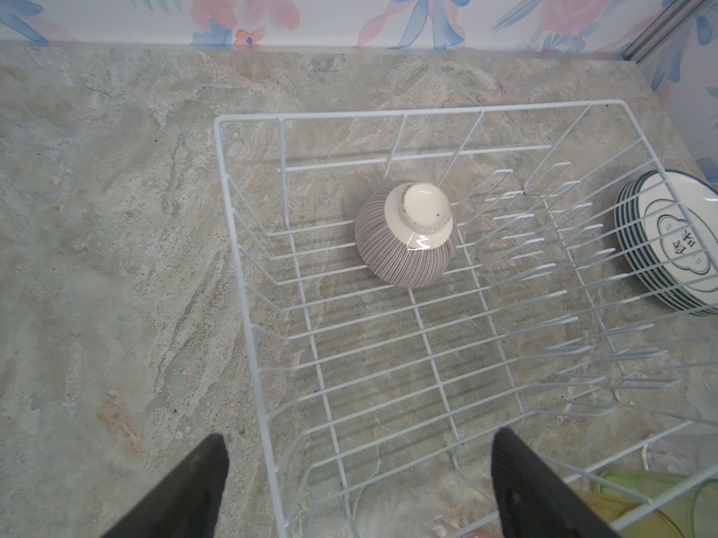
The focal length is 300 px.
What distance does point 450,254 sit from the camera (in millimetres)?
301

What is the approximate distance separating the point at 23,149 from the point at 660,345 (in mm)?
770

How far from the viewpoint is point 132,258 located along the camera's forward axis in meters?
0.289

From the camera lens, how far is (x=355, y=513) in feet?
0.863

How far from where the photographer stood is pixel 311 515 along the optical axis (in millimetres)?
255

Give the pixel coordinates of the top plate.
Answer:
(688, 242)

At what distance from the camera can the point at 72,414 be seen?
240 mm

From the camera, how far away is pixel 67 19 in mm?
349

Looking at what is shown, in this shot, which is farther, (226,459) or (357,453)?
(357,453)

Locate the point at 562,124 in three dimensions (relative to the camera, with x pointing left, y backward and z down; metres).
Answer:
(-0.334, -0.505, -0.221)

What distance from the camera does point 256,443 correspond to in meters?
0.263

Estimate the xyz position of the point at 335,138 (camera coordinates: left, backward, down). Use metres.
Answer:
(0.030, -0.390, -0.156)

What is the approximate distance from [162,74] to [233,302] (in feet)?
0.926

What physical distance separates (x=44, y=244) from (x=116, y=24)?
269mm

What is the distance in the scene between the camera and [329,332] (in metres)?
0.309

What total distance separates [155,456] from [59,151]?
299 millimetres

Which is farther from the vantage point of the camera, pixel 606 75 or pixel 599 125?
pixel 606 75

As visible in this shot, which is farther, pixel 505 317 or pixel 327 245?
pixel 505 317
